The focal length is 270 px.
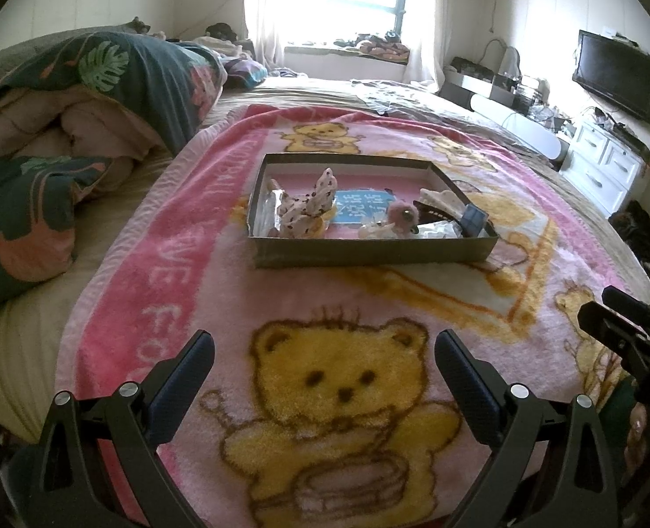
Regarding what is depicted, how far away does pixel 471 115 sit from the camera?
1180 millimetres

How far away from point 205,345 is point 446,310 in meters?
0.229

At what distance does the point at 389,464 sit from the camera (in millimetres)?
155

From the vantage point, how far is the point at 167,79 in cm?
33.8

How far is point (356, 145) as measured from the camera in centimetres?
55.5

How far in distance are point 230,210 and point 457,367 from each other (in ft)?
1.122

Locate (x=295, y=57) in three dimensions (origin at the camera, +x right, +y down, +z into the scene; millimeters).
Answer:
(-296, -2086, 2154)

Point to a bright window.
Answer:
(358, 1)

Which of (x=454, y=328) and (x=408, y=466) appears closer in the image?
(x=408, y=466)

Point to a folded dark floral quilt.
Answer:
[102,93]

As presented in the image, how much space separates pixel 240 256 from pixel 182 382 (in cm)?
22.2

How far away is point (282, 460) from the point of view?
15.0 cm

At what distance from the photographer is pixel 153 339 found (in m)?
0.205

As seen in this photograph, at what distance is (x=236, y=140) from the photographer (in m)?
0.540

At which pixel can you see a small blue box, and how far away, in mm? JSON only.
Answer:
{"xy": [474, 218], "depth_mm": 311}

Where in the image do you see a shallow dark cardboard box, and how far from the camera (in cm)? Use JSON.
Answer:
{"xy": [367, 252], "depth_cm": 27.8}

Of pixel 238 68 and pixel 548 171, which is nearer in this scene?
pixel 548 171

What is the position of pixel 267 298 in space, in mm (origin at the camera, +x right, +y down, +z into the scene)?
(-54, 33, 250)

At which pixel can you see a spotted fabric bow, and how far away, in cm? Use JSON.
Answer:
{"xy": [310, 201], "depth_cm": 29.0}

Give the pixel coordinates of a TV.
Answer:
[616, 78]

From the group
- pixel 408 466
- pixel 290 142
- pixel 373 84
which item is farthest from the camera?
pixel 373 84

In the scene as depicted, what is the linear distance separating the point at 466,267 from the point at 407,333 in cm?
14.0

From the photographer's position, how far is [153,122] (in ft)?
1.201
